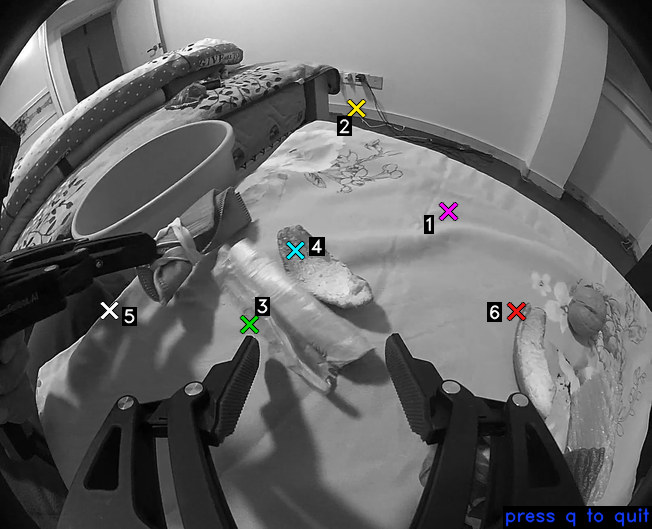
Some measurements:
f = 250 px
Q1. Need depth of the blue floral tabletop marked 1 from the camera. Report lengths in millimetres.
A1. 182 mm.

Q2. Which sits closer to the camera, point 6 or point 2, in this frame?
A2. Point 6.

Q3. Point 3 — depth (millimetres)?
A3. 143 mm.

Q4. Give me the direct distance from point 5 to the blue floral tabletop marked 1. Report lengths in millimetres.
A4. 280 mm.

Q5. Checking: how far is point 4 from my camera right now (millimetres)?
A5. 154 mm.

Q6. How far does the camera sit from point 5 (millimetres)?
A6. 138 mm.

